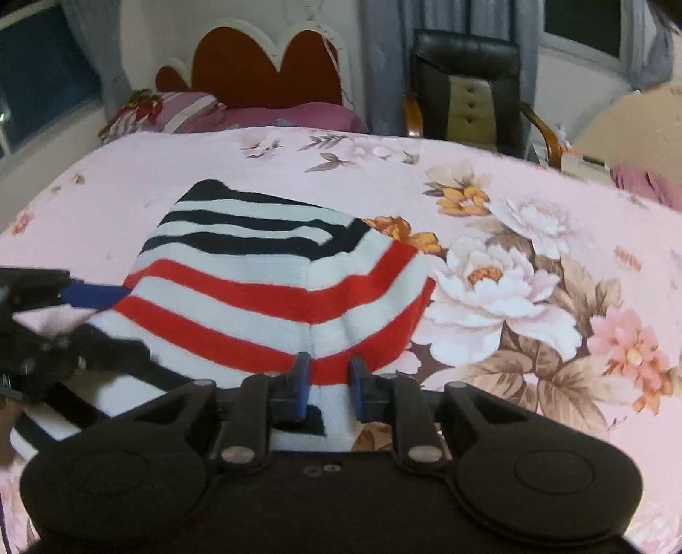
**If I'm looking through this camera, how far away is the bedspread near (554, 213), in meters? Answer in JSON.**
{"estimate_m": 0.271}

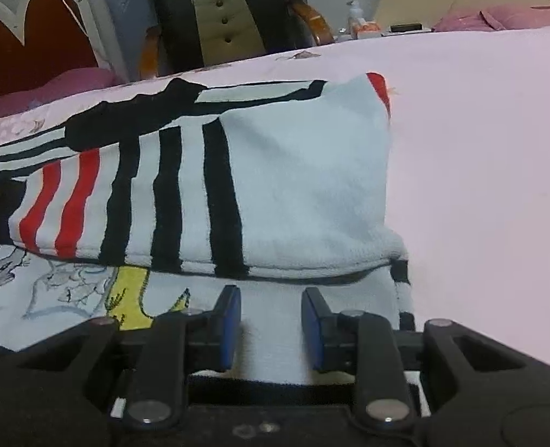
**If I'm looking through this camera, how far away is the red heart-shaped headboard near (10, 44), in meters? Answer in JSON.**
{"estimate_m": 1.434}

